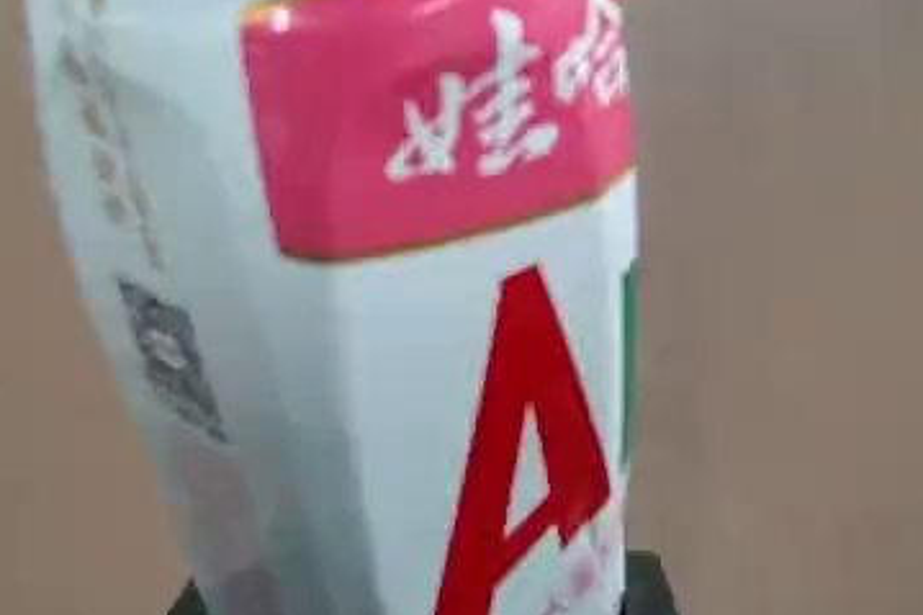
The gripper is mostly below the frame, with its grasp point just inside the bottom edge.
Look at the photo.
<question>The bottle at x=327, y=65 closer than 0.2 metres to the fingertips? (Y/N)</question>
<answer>Y.</answer>
